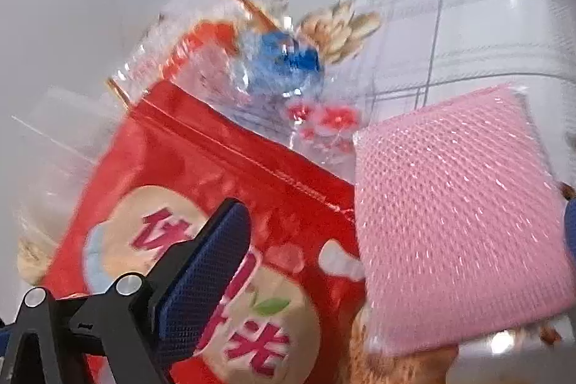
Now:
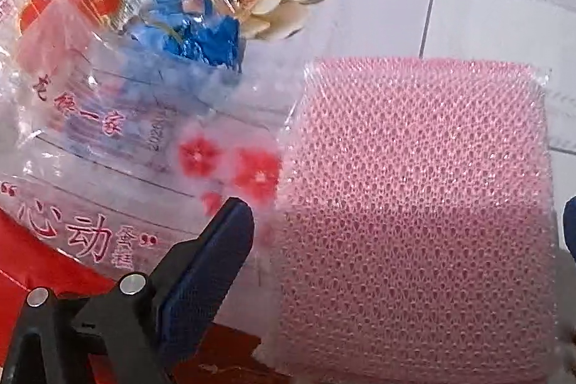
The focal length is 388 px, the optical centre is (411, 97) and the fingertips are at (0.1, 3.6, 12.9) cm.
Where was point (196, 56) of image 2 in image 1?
[294, 70]
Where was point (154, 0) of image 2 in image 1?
[261, 45]
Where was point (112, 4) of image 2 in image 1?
[232, 52]
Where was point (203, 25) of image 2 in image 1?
[295, 52]
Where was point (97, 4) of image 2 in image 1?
[222, 53]
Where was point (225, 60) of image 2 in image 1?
[313, 70]
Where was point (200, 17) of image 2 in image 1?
[292, 47]
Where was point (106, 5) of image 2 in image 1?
[228, 53]
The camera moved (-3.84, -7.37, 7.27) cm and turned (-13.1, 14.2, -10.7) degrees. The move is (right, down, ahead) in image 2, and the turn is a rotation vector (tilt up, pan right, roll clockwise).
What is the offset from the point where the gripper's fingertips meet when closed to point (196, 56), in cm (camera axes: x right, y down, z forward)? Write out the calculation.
Match in image 1: (294, 70)
Lens distortion: large, but it has little effect on this depth
With the camera's turn undone = (294, 70) rotated by (13.1, -14.2, 10.7) degrees = (186, -67)
Disparity in y = -67 - 56 = -123 px
Pixels from centre = -67 - 97 = -164 px
Depth = (focal length × move down - pixels from centre × move ahead) / disparity = (388 × (-7.37) - (-164) × 7.27) / (-123) = (-2859.56 - (-1192.28)) / (-123) = -1667.28 / (-123) = 13.6 cm
Right of the camera ≈ -8.5 cm
Down from the camera ≈ -1.6 cm
From the fingertips = (right, down, depth) - fingertips = (-8.5, -1.6, 13.6) - (0.1, 3.6, 12.9) = (-8.6, -5.2, 0.7) cm
Between the fingers? no
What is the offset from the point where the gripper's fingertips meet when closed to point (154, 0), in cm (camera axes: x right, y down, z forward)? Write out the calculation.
Match in image 1: (261, 45)
Lens distortion: too large to triangulate
Estimated depth ≈ 14.1 cm
Right of the camera ≈ -11.5 cm
Down from the camera ≈ -4.3 cm
From the fingertips = (right, down, depth) - fingertips = (-11.5, -4.3, 14.1) - (0.1, 3.6, 12.9) = (-11.6, -7.9, 1.2) cm
Between the fingers? no
